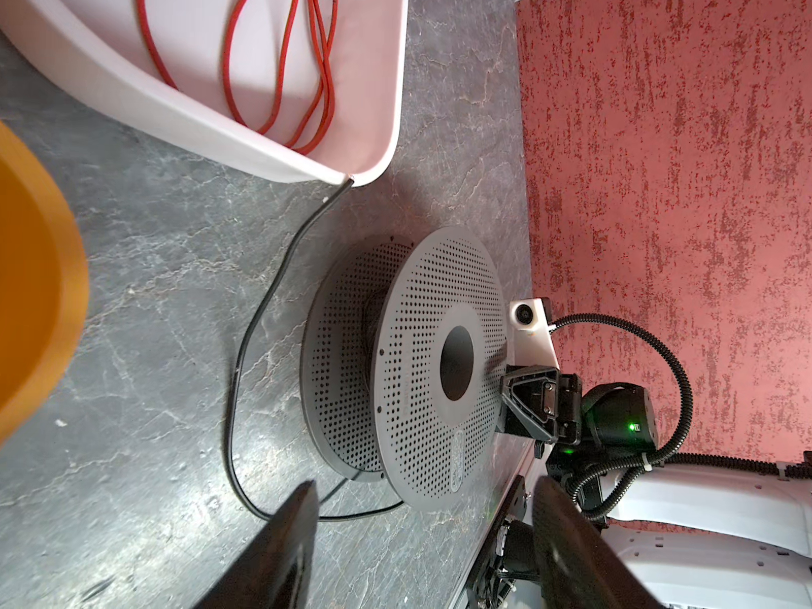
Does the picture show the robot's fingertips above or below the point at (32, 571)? above
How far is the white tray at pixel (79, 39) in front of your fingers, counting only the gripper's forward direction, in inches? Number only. 2
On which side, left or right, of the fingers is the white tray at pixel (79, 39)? left
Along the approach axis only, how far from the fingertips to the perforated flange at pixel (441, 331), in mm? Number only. 151
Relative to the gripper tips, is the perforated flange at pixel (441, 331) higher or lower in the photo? higher
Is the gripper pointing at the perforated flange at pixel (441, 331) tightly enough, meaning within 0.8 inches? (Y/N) N
